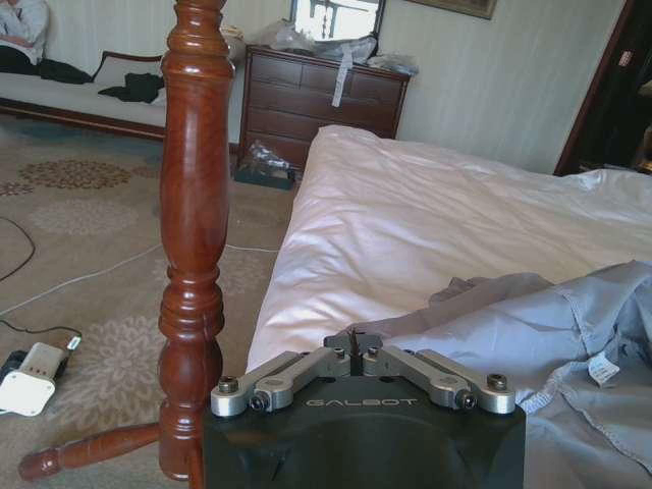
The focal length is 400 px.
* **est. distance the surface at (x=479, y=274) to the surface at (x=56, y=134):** 3.5m
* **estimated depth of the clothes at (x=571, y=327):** 0.3m
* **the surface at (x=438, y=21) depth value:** 3.1m
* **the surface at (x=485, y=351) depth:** 0.3m
